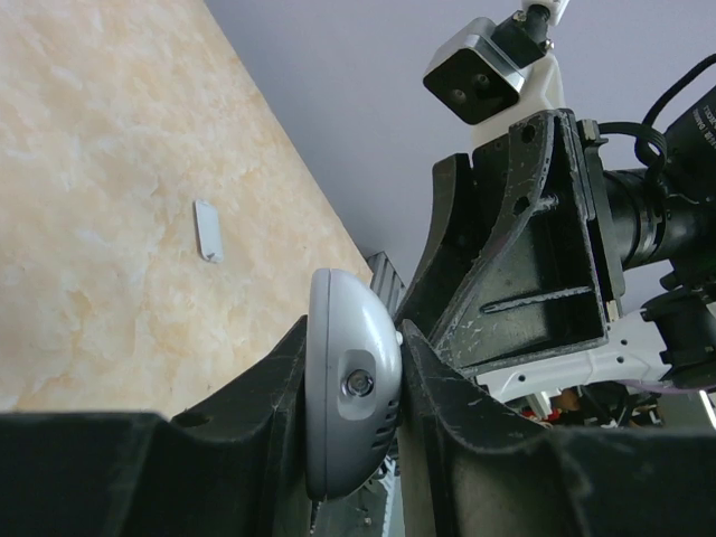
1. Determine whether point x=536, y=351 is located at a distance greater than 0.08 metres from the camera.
Yes.
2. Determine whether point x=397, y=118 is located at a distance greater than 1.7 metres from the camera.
No.
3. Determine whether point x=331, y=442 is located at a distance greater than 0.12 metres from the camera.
No.
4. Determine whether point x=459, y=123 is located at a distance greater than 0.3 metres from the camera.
Yes.
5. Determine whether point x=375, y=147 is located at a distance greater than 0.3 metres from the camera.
Yes.
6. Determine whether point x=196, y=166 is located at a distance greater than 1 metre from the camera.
No.
